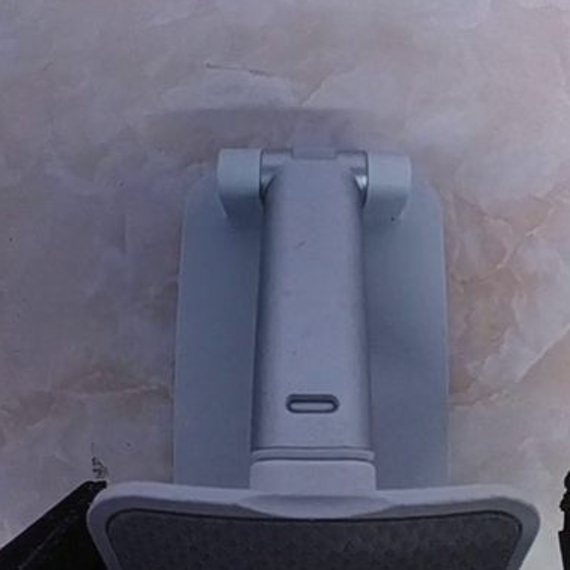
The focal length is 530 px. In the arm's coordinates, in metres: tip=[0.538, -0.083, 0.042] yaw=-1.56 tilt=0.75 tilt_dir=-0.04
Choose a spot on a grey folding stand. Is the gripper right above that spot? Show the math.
Grey folding stand: at (312, 498)
Going straight down, the gripper lands at: (339, 513)
Error right in the image ≈ -0.006 m
Error up in the image ≈ 0.009 m
Image right, in the arm's axes = (cos(yaw), sin(yaw)) = (cos(-1.56), sin(-1.56)) = (0.011, -1.000)
Image up, in the arm's axes = (-sin(yaw), cos(yaw)) = (1.000, 0.011)
Move = error right × image right + error up × image up = -0.006 × (0.011, -1.000) + 0.009 × (1.000, 0.011) = (0.009, 0.006) m
Target = tip + move = (0.538, -0.083) + (0.009, 0.006) = (0.547, -0.077) m
Distance to move = √(0.009² + 0.006²) = 0.011 m
Lined up (within 0.02 m)? 0.011 < 0.02, so yes
